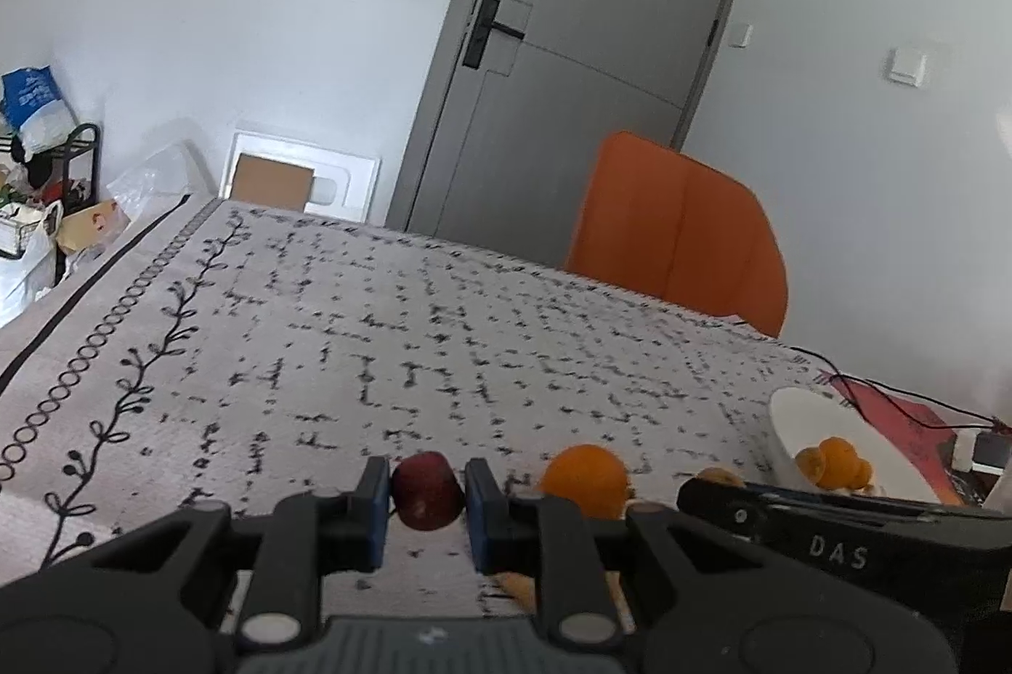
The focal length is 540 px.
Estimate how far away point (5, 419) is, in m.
0.173
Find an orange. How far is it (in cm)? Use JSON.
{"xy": [587, 475], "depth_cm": 21.4}
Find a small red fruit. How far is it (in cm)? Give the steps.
Pixel: (426, 488)
Edge pixels: (413, 457), (439, 529)
Span in the image = sqrt((439 - 413)**2 + (529 - 457)**2) = 77 px
True span ~ 2.0 cm
Depth = focal length * true span / span in the image = 540 * 2.0 / 77 = 14.0 cm
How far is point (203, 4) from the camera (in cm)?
130.0
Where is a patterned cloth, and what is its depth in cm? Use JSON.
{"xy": [244, 351], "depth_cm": 27.1}
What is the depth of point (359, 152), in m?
1.608
